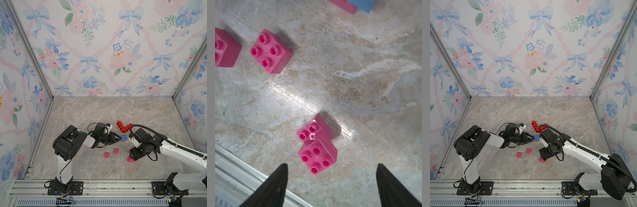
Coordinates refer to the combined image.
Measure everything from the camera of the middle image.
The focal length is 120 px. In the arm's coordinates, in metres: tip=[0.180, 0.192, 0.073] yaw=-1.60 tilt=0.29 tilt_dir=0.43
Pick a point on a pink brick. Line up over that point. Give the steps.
Pink brick: at (317, 156)
Going straight down, the gripper lands at: (341, 133)
Gap right in the image ≈ -0.022 m
Gap up in the image ≈ -0.008 m
Image right, in the arm's axes = (cos(yaw), sin(yaw)) = (cos(-1.60), sin(-1.60)) = (-0.029, -1.000)
Image up, in the arm's axes = (-sin(yaw), cos(yaw)) = (1.000, -0.029)
Move = gap right × image right + gap up × image up = -0.022 × (-0.029, -1.000) + (-0.008) × (1.000, -0.029) = (-0.007, 0.022) m
Goal = tip + move = (0.180, 0.192) + (-0.007, 0.022) = (0.173, 0.214) m
Length of the move = √((-0.007)² + 0.022²) = 0.023 m
Lined up to begin with (within 0.02 m)? 0.023 ≥ 0.02, so no
